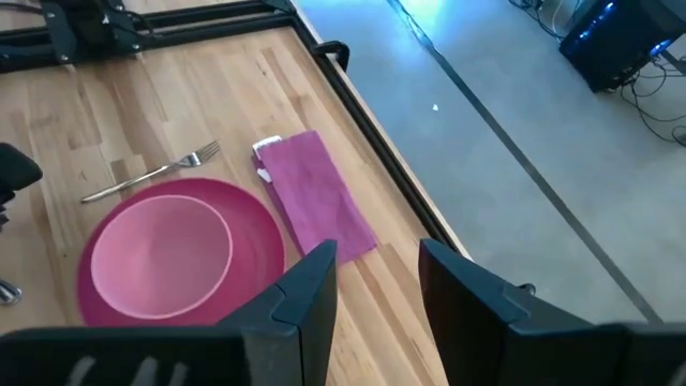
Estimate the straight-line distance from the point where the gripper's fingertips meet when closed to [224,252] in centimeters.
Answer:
36.7

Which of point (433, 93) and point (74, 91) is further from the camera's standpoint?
point (433, 93)

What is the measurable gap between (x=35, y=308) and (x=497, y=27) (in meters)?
2.996

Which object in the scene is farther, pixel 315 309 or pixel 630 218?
pixel 630 218

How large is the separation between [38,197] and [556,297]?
1.866 m

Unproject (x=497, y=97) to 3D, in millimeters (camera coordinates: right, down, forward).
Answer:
(963, -618, 2210)

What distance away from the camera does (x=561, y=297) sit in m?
1.611

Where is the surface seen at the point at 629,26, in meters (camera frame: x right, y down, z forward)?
(1.790, -1.061, 2.184)

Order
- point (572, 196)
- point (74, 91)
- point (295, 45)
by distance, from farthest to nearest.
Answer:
point (572, 196)
point (295, 45)
point (74, 91)

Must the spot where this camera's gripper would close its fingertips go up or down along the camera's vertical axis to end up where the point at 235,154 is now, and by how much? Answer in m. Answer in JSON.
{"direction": "up", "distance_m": 0.084}

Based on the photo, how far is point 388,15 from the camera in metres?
2.385

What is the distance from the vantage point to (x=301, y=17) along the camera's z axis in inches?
30.05

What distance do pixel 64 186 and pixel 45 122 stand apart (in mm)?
125

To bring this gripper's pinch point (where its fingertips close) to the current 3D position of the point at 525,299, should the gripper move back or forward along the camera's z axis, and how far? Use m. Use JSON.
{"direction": "back", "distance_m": 0.041}

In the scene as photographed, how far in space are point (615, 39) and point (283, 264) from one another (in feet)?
9.203

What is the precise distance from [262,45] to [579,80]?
261.4cm

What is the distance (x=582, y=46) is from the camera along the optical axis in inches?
96.94

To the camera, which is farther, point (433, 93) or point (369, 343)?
point (433, 93)

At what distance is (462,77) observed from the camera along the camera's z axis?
7.307 ft

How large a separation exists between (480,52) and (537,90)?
464 millimetres

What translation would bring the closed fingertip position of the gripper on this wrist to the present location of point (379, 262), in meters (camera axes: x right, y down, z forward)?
(0.042, 0.088, 0.440)

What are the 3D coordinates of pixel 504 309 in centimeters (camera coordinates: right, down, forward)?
(2.9, 2.1, 6.4)

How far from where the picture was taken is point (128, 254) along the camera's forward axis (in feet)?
1.428

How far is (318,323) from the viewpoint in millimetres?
72

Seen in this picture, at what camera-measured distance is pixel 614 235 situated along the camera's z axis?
6.134ft

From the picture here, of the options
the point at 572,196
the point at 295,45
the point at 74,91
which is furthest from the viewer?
the point at 572,196

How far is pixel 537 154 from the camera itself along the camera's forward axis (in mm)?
2035
